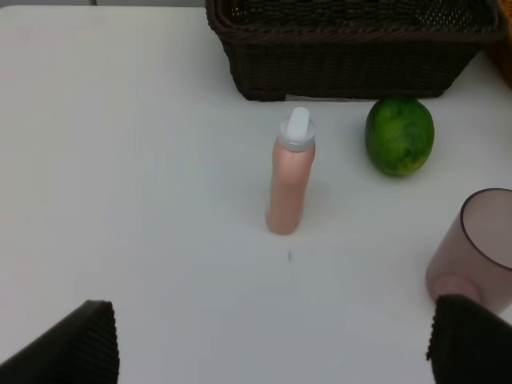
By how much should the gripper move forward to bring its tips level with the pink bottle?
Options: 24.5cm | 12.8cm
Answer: 24.5cm
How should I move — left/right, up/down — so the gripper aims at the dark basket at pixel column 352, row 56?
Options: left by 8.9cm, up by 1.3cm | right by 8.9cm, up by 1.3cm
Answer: right by 8.9cm, up by 1.3cm
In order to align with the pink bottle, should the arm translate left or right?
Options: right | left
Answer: right
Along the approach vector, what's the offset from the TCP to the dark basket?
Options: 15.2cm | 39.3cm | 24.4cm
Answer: 39.3cm
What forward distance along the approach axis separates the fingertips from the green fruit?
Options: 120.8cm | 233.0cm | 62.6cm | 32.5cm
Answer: 32.5cm
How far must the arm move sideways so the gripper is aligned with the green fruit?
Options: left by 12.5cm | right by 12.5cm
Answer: right by 12.5cm
